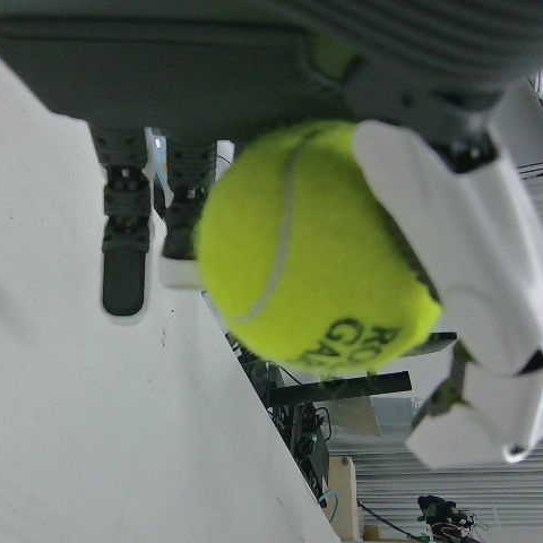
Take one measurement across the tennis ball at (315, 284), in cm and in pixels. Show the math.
Real size ≈ 5.6 cm
Edges: (249, 146), (357, 370)
Size in the image = √((357 − 249)² + (370 − 146)²) = 249 px
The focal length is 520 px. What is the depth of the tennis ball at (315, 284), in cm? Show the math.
Distance = focal length × real size / size in the image = 520 × 5.6 / 249 = 11.7 cm
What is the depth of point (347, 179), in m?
0.11
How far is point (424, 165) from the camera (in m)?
0.08
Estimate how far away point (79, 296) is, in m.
0.48
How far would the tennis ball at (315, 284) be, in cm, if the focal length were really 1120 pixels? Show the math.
Distance = focal length × real size / size in the image = 1120 × 5.6 / 249 = 25.2 cm
